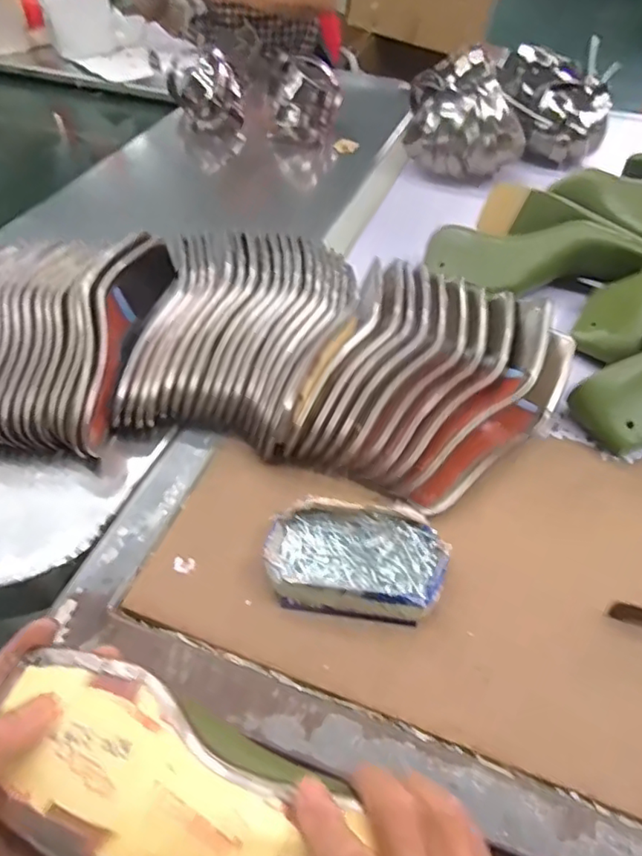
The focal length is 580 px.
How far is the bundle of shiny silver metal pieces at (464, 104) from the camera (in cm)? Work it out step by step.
Edges: (440, 60), (491, 177)
Actual size ≈ 19.0 cm
Size in pixels = √((491 − 440)² + (177 − 60)²) = 128 px
Depth = focal length × actual size ÷ size in pixels = 580 × 19.0 ÷ 128 = 86.1 cm
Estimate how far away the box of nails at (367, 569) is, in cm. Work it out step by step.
Edges: (265, 546), (446, 573)
Actual size ≈ 13.7 cm
Size in pixels = √((446 − 265)² + (573 − 546)²) = 183 px
Depth = focal length × actual size ÷ size in pixels = 580 × 13.7 ÷ 183 = 43.4 cm
